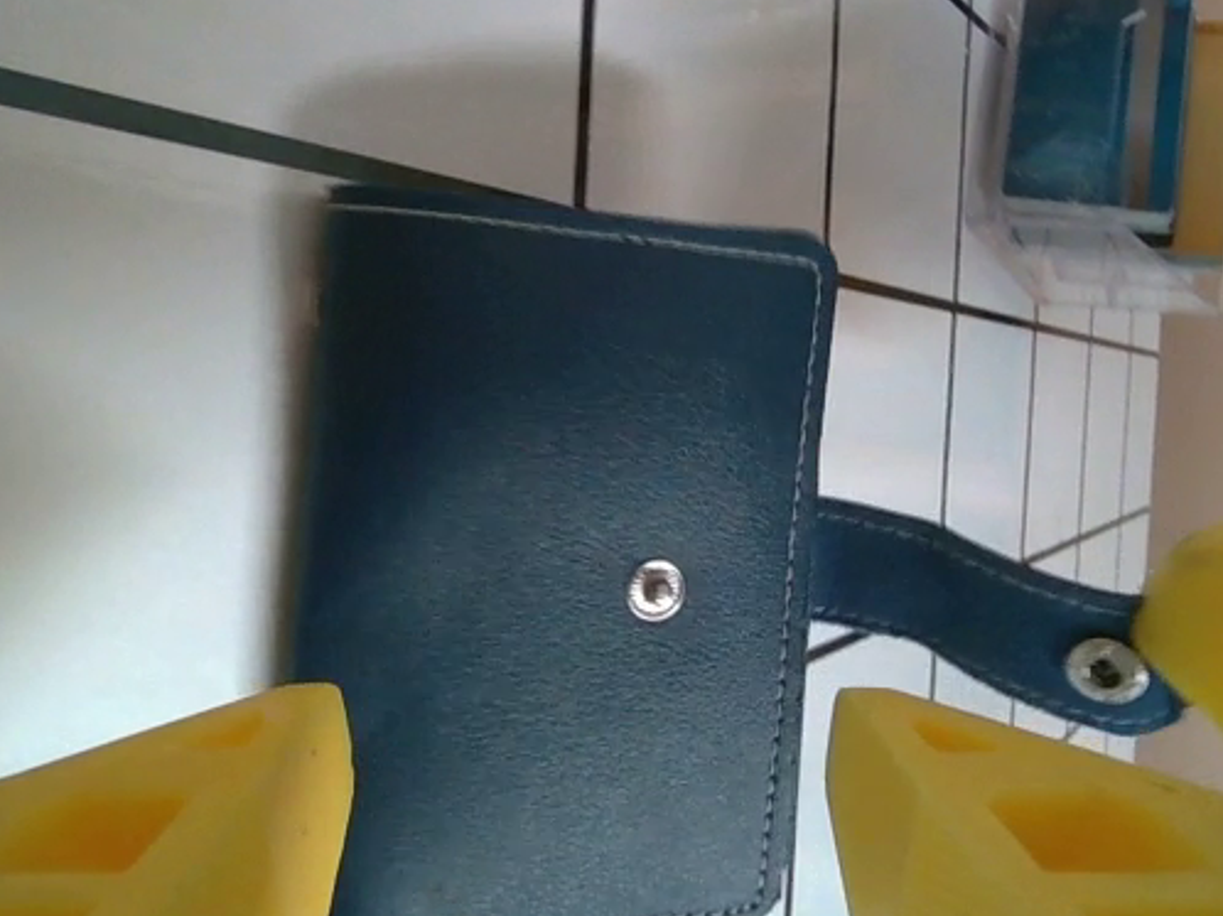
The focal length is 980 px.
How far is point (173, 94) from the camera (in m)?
0.117
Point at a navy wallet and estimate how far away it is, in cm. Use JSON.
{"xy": [575, 546], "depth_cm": 13.5}
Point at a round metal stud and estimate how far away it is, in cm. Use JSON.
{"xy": [659, 580], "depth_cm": 13.9}
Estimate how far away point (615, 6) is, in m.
0.181
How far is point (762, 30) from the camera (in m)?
0.222
